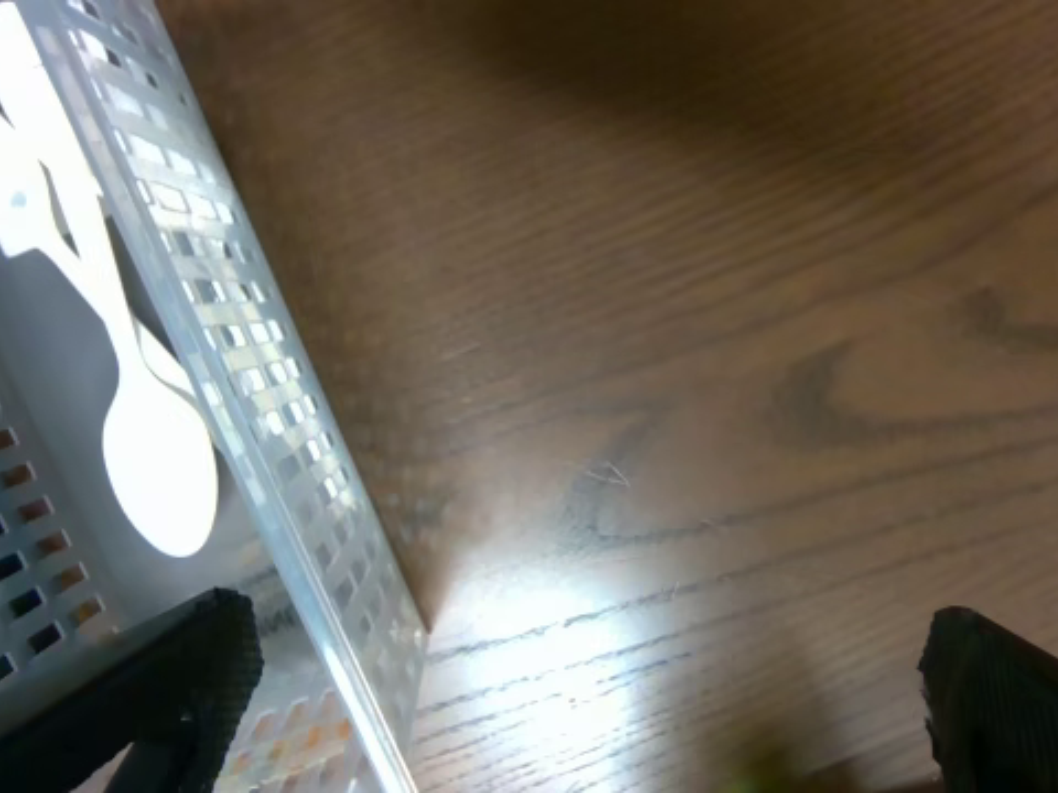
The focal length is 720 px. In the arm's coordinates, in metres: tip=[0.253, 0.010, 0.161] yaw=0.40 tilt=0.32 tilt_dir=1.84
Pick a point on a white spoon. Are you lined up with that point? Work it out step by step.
White spoon: pixel (20, 78)
Spot straight below the gripper: (566, 437)
Gap right in the image ≈ -0.175 m
Gap up in the image ≈ 0.122 m
Image right, in the arm's axes = (cos(yaw), sin(yaw)) = (cos(0.40), sin(0.40)) = (0.921, 0.389)
Image up, in the arm's axes = (-sin(yaw), cos(yaw)) = (-0.389, 0.921)
Move = gap right × image right + gap up × image up = -0.175 × (0.921, 0.389) + 0.122 × (-0.389, 0.921) = (-0.209, 0.044) m
Goal = tip + move = (0.253, 0.010) + (-0.209, 0.044) = (0.044, 0.054) m
Distance to move = √((-0.209)² + 0.044²) = 0.214 m
Lined up (within 0.02 m)? 0.214 ≥ 0.02, so no
